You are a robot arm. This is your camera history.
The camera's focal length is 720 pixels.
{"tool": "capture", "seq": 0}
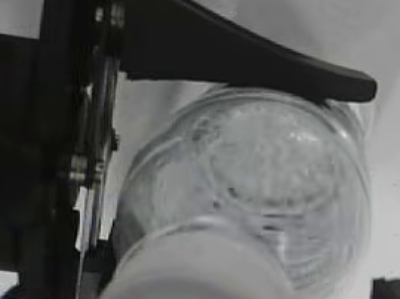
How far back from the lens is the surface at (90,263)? 8.2 in.
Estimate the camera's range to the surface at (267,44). 7.4 in.
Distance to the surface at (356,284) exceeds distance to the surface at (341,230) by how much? 4.6 in.
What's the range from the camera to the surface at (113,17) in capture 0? 7.2 in.
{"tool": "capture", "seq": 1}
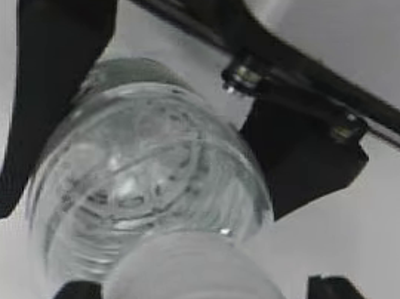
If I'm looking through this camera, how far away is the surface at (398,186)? 11.9 in.
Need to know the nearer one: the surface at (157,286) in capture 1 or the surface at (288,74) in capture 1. The surface at (157,286) in capture 1.
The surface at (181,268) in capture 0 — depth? 3.8 in.
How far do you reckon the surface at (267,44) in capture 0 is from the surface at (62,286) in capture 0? 3.4 in.
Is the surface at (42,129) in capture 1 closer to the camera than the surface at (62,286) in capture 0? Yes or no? Yes.
